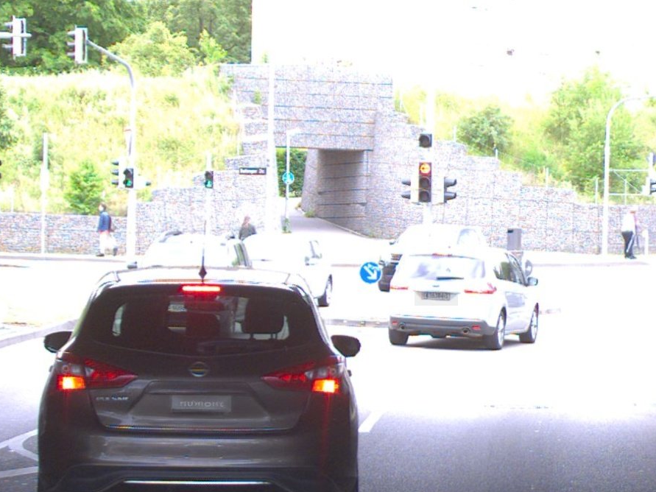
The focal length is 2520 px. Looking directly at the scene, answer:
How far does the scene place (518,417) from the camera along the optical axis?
1039 inches

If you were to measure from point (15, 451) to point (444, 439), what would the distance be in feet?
14.9

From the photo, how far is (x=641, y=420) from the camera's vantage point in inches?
1042

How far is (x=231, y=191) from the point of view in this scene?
256 feet

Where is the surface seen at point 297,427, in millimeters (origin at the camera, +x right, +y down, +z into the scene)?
(-158, 933, 13048)

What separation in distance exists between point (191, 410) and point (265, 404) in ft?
1.29

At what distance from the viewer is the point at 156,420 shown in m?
13.0

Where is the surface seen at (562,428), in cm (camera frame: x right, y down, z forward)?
(231, 179, 2485)

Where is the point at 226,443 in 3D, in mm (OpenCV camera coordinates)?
(-517, 1001, 12889)

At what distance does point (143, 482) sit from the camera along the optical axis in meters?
12.9

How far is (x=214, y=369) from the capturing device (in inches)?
516

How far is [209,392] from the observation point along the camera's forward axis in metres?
13.0

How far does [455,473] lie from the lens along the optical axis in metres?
19.0

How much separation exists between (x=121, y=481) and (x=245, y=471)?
63 centimetres

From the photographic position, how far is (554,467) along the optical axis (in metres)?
20.0

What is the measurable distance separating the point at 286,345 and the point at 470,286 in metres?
26.5

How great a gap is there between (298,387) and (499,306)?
26.8 metres

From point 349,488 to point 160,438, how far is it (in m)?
1.01
